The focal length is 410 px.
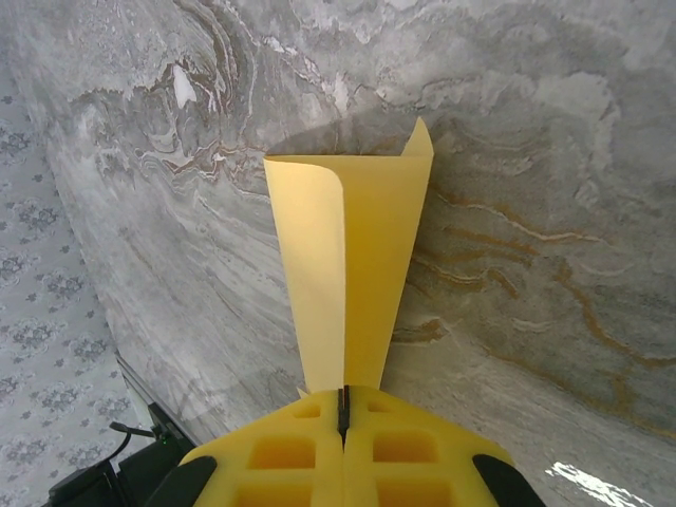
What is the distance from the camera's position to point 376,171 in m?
0.095

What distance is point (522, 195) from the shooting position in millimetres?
84

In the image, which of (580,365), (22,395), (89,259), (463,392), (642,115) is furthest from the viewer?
(22,395)

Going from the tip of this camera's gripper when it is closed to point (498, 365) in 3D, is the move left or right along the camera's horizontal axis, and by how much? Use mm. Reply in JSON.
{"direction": "right", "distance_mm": 39}

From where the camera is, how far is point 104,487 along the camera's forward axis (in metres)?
0.417

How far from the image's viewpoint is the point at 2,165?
59.8 centimetres

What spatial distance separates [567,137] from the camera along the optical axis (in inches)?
2.93

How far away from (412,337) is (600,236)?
6.2 centimetres

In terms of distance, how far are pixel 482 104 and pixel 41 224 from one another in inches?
29.00

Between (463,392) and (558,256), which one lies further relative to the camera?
(463,392)

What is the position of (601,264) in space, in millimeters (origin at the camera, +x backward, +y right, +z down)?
(-77, 49, 2)

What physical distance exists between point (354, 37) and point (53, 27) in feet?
1.106

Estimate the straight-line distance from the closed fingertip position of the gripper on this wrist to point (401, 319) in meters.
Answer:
0.039

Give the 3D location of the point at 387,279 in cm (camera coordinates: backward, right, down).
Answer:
(-10.9, 1.3, 0.7)

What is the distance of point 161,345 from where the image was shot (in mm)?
401

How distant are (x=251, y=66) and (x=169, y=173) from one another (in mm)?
115

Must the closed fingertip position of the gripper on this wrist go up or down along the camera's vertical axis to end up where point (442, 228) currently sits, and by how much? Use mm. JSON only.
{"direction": "up", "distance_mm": 42}

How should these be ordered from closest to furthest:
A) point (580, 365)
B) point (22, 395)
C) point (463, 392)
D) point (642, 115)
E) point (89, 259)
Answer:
point (642, 115) < point (580, 365) < point (463, 392) < point (89, 259) < point (22, 395)

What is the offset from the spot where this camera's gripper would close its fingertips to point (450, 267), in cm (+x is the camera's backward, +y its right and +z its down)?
(-1.1, 2.7, -3.2)

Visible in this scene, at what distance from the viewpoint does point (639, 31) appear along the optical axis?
0.062 meters

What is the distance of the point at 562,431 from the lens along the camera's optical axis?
0.095 m

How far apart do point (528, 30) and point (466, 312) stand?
6.4 cm

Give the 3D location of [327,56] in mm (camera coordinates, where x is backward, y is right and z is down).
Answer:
(-112, -3, -54)

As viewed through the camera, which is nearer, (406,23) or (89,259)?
(406,23)

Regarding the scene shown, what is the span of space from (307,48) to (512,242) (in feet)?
0.256

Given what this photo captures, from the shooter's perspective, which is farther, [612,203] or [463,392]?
[463,392]

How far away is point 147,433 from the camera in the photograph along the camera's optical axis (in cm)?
52.2
